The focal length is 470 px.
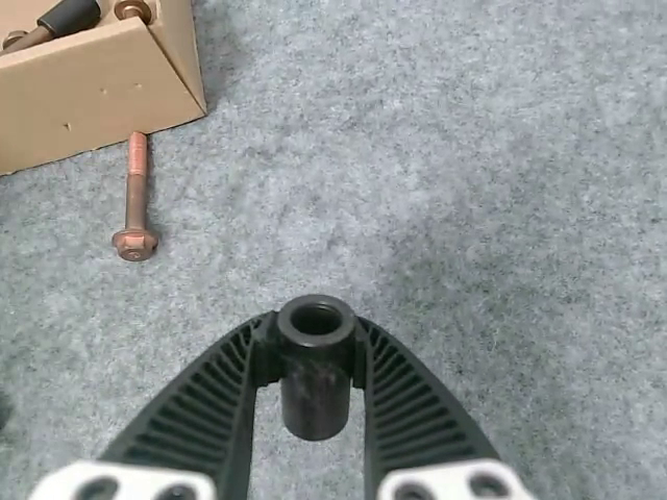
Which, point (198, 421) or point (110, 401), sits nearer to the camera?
point (198, 421)

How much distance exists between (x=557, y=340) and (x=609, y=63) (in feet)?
0.49

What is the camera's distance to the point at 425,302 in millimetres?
214

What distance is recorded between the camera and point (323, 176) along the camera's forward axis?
0.24 meters

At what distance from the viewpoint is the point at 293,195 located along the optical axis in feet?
0.79

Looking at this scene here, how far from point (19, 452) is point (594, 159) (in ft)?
0.99

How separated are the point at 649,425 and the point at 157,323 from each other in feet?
0.71

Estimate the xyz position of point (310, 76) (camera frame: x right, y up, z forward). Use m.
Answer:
(-0.019, 0.098, 0.266)

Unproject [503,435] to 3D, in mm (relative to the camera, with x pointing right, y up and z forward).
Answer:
(65, -75, 191)

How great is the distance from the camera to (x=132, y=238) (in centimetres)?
22.7

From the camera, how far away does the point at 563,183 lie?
0.22m

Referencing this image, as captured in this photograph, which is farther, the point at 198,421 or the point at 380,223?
the point at 380,223

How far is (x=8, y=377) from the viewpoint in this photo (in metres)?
0.23

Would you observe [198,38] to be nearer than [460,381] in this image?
No

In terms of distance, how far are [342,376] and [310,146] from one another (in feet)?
0.52

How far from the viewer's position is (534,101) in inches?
9.52

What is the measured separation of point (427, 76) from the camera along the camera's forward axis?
0.839 ft

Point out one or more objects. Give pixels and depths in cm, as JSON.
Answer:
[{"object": "box", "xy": [95, 88], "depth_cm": 22.7}, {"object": "held sleeve", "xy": [315, 380], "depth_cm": 11.8}, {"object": "grey carpet", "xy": [500, 156], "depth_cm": 23.3}]
